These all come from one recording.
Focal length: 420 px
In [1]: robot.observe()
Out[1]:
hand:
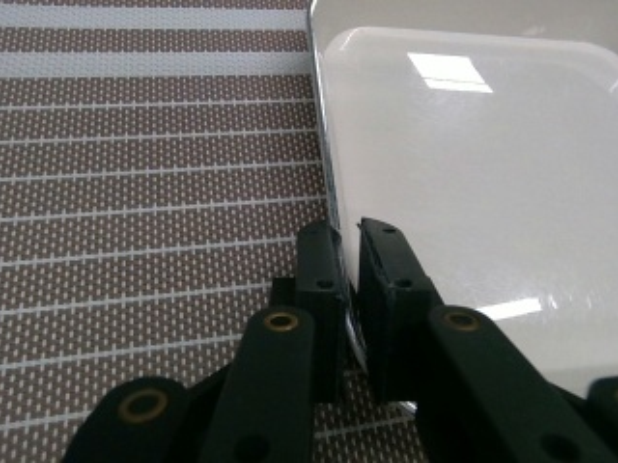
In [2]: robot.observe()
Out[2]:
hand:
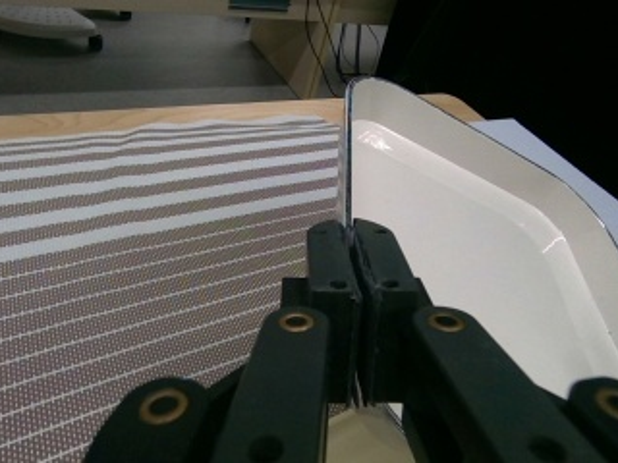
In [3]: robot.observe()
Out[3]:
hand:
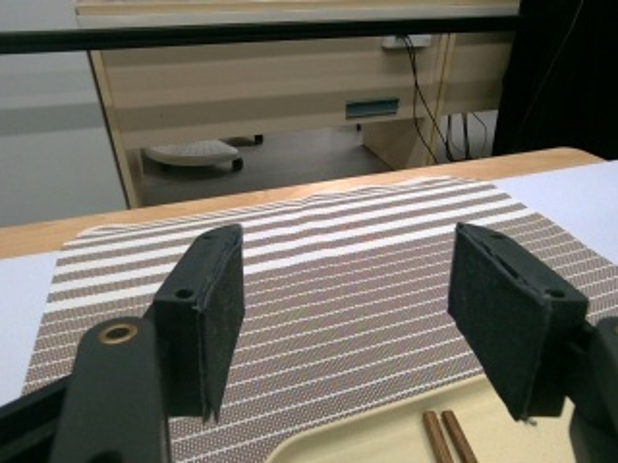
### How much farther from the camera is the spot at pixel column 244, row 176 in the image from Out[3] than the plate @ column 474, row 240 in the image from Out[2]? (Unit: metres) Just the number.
1.652

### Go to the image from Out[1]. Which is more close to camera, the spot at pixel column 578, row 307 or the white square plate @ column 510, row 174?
spot at pixel column 578, row 307

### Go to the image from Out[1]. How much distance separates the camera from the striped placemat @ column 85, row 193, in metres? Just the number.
0.116

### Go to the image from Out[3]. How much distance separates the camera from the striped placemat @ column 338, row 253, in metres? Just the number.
0.363

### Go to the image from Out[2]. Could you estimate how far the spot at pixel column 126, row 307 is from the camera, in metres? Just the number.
0.228

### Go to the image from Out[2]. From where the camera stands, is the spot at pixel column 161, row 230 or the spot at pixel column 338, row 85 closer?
spot at pixel column 161, row 230

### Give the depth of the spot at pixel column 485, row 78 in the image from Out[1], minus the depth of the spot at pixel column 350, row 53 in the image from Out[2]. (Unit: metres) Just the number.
-1.533

